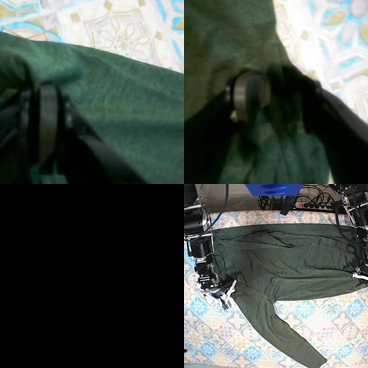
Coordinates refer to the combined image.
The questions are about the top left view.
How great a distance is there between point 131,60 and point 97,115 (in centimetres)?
5.4

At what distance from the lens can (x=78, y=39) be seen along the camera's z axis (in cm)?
17.3

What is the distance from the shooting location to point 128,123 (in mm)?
160

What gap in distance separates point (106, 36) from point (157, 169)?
4.42 inches

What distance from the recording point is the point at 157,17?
210 millimetres

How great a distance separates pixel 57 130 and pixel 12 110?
23mm

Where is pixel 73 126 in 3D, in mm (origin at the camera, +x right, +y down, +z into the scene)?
(-8, 15, 88)

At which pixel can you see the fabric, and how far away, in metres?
[159, 106], 0.175 metres

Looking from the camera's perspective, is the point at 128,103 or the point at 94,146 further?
the point at 128,103

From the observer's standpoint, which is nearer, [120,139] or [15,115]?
[15,115]

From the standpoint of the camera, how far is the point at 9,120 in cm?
8.4

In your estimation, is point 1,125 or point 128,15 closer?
point 1,125

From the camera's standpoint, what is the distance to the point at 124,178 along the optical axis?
6.5cm

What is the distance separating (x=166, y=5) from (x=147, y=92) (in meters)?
0.092

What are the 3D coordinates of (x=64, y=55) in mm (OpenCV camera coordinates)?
(-20, -25, 151)

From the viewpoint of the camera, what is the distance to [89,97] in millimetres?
156

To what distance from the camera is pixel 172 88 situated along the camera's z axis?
0.604 ft

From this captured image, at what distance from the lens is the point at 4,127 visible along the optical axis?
0.080 meters
